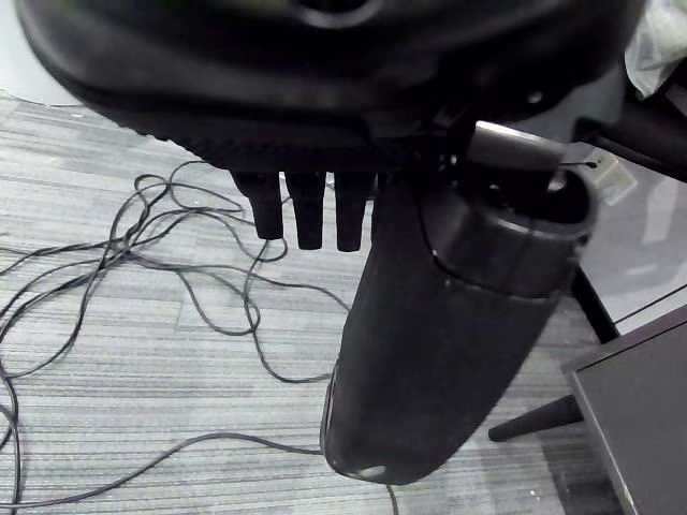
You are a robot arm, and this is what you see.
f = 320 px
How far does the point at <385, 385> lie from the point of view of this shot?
The depth at the point at <385, 385> is 6.9 cm.
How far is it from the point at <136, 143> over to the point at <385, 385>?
The real-world distance between the point at <136, 143> and the point at <385, 385> is approximately 115.2 cm.
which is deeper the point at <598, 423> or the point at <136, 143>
Between the point at <598, 423> and the point at <136, 143>, the greater distance from the camera belongs to the point at <136, 143>.
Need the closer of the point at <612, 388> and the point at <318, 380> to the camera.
In the comparison between the point at <612, 388> and the point at <318, 380>, the closer to the camera is the point at <612, 388>.
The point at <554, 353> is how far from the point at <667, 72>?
The point at <554, 353> lies at a distance from the point at <667, 72> of about 65.8 cm.
